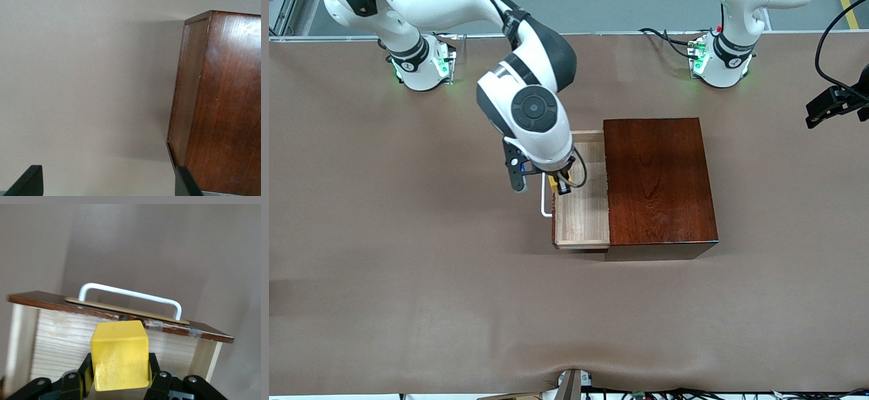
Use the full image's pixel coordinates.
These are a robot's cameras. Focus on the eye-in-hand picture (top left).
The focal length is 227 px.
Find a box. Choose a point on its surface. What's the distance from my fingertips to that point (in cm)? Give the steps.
Where the fingertips would meet: at (109, 178), depth ≈ 16.4 cm
Box: at (245, 107), depth ≈ 40.9 cm
Ahead = object depth − fingertip depth = 40.9 − 16.4 = 24.5 cm
Right of the fingertips ≈ 23.1 cm
Down from the fingertips ≈ -3.6 cm
Distance = √(ahead² + right² + down²) = √(24.5² + 23.1² + (-3.6)²) = 33.9 cm
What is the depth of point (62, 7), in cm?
59.1
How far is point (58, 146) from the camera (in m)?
0.680
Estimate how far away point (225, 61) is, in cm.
39.3
